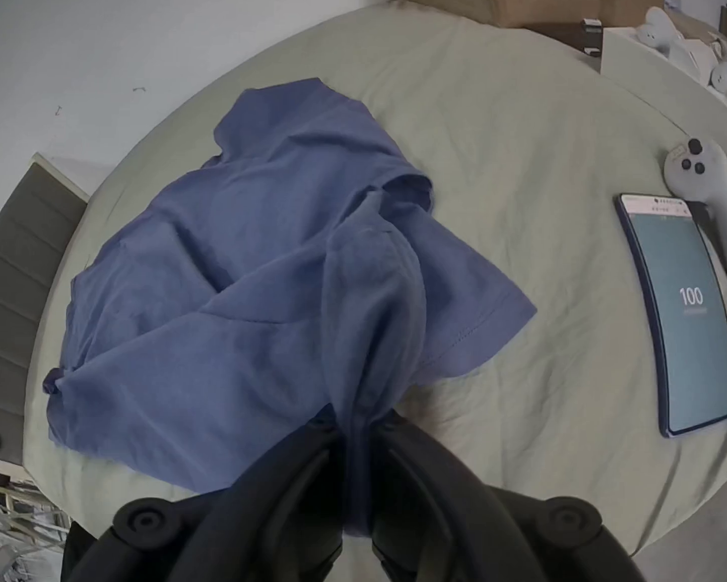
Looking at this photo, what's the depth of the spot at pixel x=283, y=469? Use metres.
approx. 0.065 m
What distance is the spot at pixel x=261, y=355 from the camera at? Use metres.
approx. 0.176 m
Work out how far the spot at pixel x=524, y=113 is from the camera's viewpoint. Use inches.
approx. 7.9 in
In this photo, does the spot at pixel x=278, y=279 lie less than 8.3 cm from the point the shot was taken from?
no
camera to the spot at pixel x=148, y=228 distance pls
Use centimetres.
approx. 30.7 cm
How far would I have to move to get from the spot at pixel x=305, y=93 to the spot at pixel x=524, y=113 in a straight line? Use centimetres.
approx. 25.9 cm
